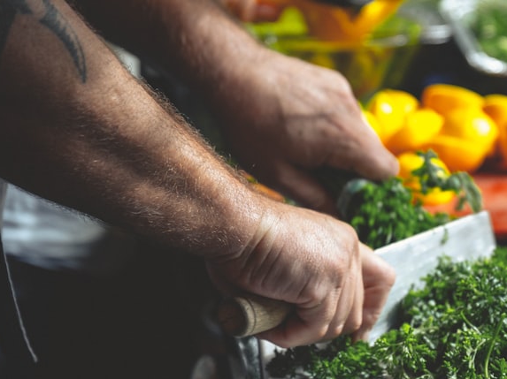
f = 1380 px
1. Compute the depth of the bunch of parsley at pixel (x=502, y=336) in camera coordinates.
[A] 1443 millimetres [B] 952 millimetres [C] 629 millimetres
[B] 952 millimetres
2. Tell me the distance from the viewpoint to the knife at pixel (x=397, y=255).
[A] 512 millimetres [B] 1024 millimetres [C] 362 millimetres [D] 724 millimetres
[B] 1024 millimetres
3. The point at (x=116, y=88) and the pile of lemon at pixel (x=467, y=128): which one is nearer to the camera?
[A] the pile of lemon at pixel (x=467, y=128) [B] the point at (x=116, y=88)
[B] the point at (x=116, y=88)
